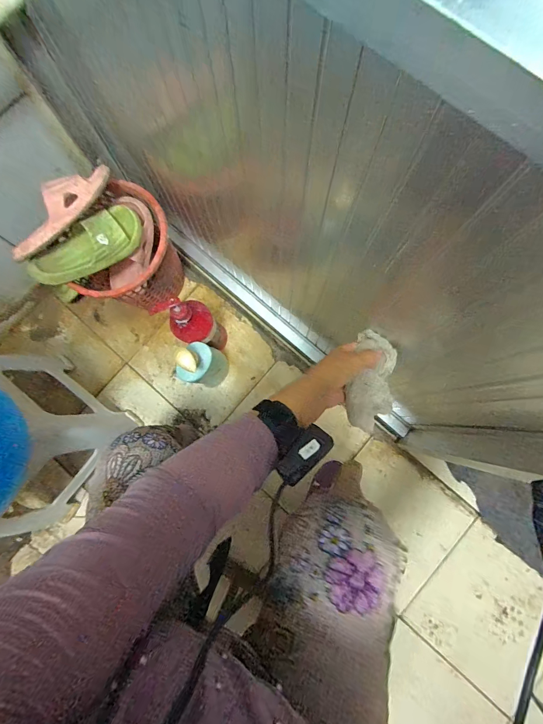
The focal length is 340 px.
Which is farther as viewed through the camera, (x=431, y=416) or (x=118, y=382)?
(x=118, y=382)

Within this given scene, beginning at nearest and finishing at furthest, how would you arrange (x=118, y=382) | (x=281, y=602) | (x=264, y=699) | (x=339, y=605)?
(x=264, y=699)
(x=339, y=605)
(x=281, y=602)
(x=118, y=382)

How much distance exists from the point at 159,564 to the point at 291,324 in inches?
23.99

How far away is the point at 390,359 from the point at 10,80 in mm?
760

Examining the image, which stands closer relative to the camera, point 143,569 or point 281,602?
point 143,569

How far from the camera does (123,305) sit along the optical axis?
92.9 centimetres

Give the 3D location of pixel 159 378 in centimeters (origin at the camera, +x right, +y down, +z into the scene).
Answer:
(-29.9, 4.3, 91.2)

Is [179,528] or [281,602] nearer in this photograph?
[179,528]

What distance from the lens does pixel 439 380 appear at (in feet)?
2.397

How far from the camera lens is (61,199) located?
0.619 metres

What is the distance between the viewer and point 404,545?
791 mm

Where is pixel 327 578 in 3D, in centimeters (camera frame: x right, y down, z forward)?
(5.8, 22.5, 35.4)

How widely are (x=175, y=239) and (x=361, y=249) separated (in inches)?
18.21

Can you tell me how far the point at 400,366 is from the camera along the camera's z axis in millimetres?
773

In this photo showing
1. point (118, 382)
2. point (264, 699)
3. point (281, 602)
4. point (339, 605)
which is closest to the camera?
point (264, 699)

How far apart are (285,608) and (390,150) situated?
2.301 ft

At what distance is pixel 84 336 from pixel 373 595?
0.898 metres

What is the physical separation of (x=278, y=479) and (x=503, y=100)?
352mm

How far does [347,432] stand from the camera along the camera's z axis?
82.3 centimetres

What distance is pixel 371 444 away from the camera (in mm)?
838

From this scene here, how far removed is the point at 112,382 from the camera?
905 millimetres

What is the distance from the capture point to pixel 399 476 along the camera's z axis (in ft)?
2.623

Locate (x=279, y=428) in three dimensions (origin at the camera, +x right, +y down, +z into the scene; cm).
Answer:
(1.0, 7.8, 40.2)
